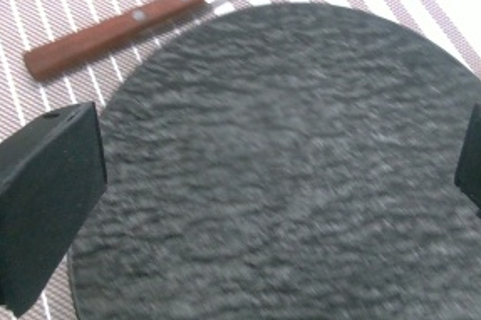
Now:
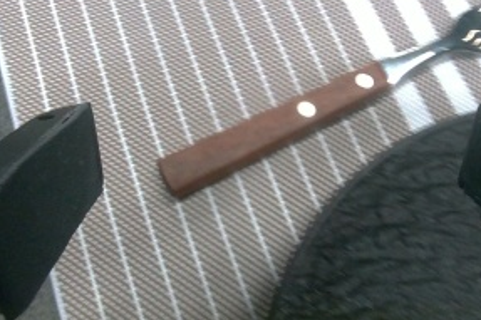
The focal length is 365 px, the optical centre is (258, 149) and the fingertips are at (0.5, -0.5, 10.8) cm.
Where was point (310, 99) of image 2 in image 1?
[144, 8]
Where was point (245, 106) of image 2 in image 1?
[94, 10]
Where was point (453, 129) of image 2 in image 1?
[251, 14]
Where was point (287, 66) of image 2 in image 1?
out of view
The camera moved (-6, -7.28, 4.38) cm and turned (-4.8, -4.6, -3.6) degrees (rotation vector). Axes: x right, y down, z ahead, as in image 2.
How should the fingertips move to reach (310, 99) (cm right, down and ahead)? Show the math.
Match in image 1: (144, 8)
Lens distortion: small
Corrected for the turn = (144, 8) rotated by (4.8, 4.6, 3.6) degrees = (182, -31)
Parallax in y = -31 - 99 = -130 px
Pixels from centre = -31 - 149 = -180 px
Depth = (focal length · move down - pixels from centre · move ahead) / parallax = (365 · (-7.28) - (-180) · 4.38) / (-130) = (-2657.2 - (-788.4)) / (-130) = -1868.8 / (-130) = 14.4 cm
Right of the camera = (x - centre x) · depth / focal length = (310 - 258) · 14.4 / 365 = 2.1 cm
Down from the camera = (y - centre y) · depth / focal length = (99 - 149) · 14.4 / 365 = -2.0 cm
Offset = (right, down, depth) - fingertips = (2.1, -2.0, 14.4) - (0.5, -0.5, 10.8) = (1.6, -1.5, 3.6) cm
Between the fingers? no
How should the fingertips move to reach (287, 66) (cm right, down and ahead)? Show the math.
Match in image 1: out of view, so can't triangulate
Estimated depth ≈ 15.8 cm
Right of the camera = (x - centre x) · depth / focal length = (287 - 258) · 15.8 / 365 = 1.3 cm
Down from the camera = (y - centre y) · depth / focal length = (66 - 149) · 15.8 / 365 = -3.6 cm
Offset = (right, down, depth) - fingertips = (1.3, -3.6, 15.8) - (0.5, -0.5, 10.8) = (0.8, -3.1, 5.0) cm
Between the fingers? no
